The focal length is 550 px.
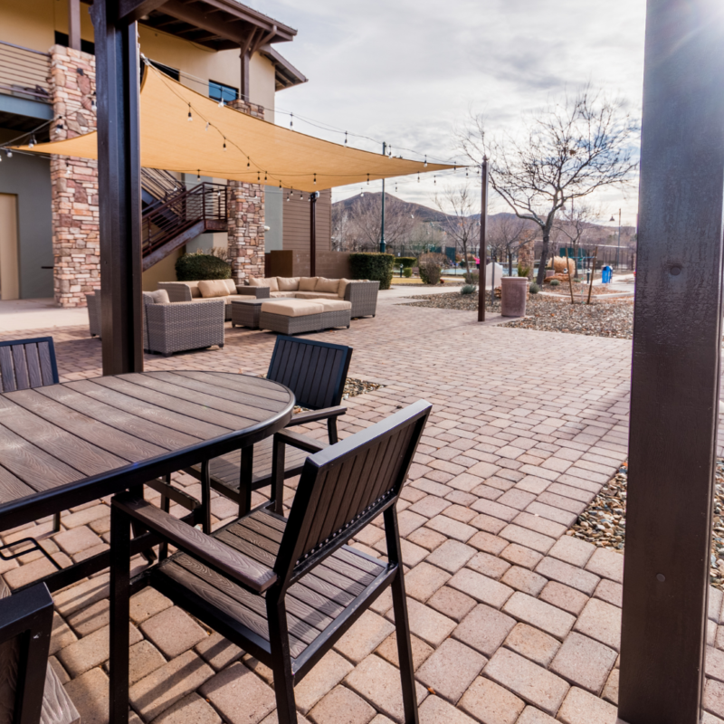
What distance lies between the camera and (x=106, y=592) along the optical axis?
1.97 m

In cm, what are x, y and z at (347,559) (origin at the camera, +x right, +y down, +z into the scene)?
(-4, 56, 155)

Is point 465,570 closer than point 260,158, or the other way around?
point 465,570

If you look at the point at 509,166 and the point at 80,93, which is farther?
the point at 509,166

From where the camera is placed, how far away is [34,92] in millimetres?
11172

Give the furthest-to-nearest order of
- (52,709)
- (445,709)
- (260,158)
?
(260,158) > (445,709) > (52,709)

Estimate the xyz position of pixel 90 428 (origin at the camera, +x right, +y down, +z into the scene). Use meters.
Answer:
(-0.83, 0.20, 1.69)

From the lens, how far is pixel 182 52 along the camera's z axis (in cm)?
1427

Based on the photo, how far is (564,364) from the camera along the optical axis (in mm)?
6340

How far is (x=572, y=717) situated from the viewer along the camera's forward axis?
147cm

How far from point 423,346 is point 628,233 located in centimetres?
5591

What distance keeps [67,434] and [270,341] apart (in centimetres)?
599

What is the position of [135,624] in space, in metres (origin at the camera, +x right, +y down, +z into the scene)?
(-0.74, 0.86, 1.80)

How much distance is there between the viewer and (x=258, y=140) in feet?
26.2

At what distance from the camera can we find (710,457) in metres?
1.23

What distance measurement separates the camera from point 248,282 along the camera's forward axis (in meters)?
10.3

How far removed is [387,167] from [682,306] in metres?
8.96

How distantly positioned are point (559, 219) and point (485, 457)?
22.9m

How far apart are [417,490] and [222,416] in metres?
1.37

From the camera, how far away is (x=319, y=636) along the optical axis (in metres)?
1.25

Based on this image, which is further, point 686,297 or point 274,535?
point 274,535

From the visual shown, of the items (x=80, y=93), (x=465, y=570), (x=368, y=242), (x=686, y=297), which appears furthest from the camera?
(x=368, y=242)

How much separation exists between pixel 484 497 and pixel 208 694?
1.67 m
